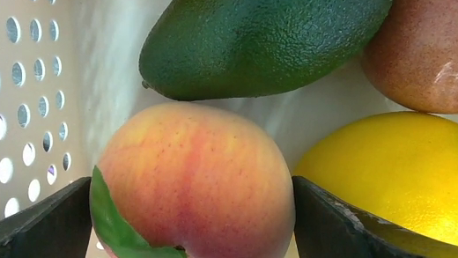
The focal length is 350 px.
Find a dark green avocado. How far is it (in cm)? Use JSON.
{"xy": [279, 12], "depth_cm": 11.2}
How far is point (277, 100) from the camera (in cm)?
17.5
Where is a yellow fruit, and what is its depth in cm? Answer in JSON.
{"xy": [394, 175], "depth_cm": 13.1}
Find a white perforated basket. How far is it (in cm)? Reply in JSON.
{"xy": [15, 61], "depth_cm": 11.6}
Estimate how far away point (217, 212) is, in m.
0.110
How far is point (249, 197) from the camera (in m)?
0.112
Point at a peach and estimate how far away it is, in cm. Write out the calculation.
Location: (200, 175)
Opposite edges: (106, 182), (293, 208)
Span in the image = √((293 − 106)² + (208 − 182)²) = 189 px
Actual span ≈ 6.6 cm
Distance from the camera = focal length × actual span ÷ span in the image = 350 × 6.6 ÷ 189 = 12.2 cm
